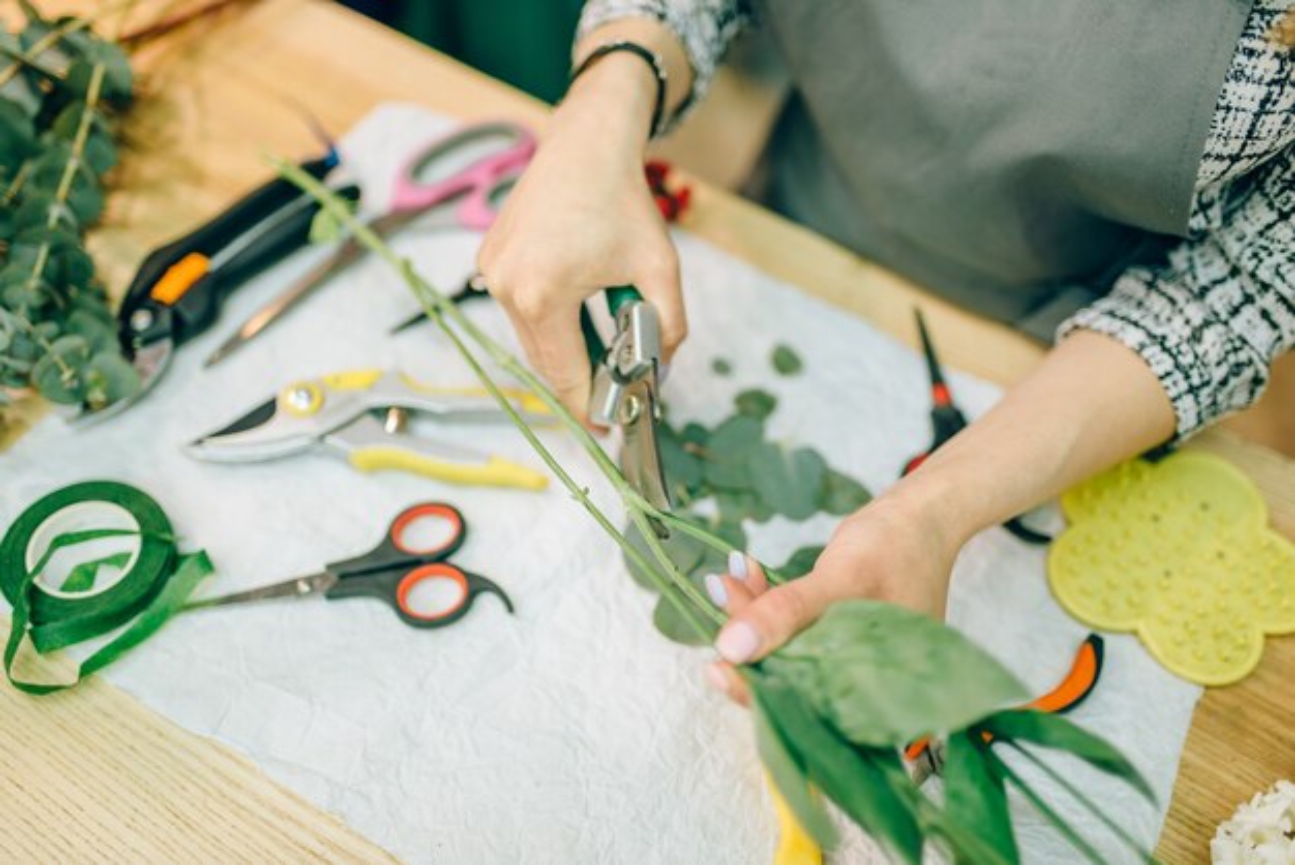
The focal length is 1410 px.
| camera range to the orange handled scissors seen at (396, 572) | 70.9 centimetres. |
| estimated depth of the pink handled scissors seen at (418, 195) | 85.3 centimetres. |
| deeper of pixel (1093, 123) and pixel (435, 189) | Pixel (435, 189). |
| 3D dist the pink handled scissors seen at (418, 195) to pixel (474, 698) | 32.6 centimetres. |
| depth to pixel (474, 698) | 68.3 centimetres. |
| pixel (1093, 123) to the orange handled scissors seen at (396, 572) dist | 41.2 centimetres. |
